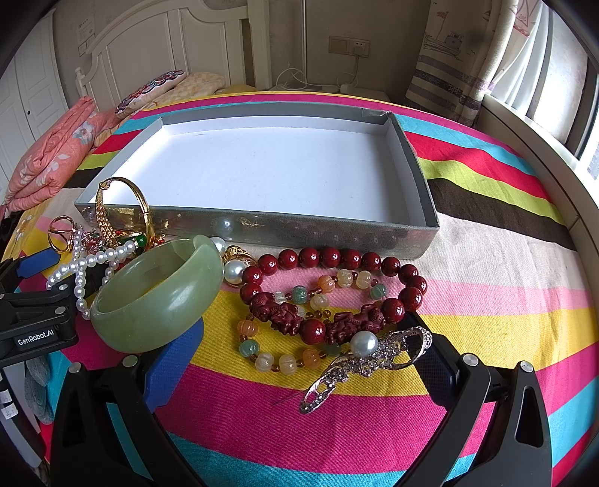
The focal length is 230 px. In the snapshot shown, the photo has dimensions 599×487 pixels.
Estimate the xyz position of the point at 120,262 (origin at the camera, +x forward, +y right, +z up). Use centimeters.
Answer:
(12.3, -12.4, -1.0)

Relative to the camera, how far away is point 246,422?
0.272ft

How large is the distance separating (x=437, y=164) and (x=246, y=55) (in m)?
1.055

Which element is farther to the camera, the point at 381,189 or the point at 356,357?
the point at 381,189

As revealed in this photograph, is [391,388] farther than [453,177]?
No

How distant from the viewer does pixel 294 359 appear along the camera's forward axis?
10.0 centimetres

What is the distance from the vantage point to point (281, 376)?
9.8 centimetres

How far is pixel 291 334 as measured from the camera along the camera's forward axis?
0.333ft

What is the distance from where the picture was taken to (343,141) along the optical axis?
0.217 meters

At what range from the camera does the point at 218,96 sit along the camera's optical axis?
1.149 ft

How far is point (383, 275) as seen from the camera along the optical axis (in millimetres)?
129

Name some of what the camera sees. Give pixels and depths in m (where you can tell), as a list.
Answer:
- silver brooch (370, 360): 0.086 m
- red bead bracelet (330, 258)
- smaller pastel bead bracelet (285, 361)
- green bangle (157, 295)
- bed (487, 270): 0.128 m
- box (415, 168): 0.147 m

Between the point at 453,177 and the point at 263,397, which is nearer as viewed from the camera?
the point at 263,397

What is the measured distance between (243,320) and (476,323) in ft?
0.452

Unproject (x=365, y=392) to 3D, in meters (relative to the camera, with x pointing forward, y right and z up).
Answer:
(0.092, 0.031, -0.069)

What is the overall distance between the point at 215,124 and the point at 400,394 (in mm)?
311

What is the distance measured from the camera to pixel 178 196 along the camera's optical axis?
0.557 ft

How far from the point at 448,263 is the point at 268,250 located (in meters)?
0.120
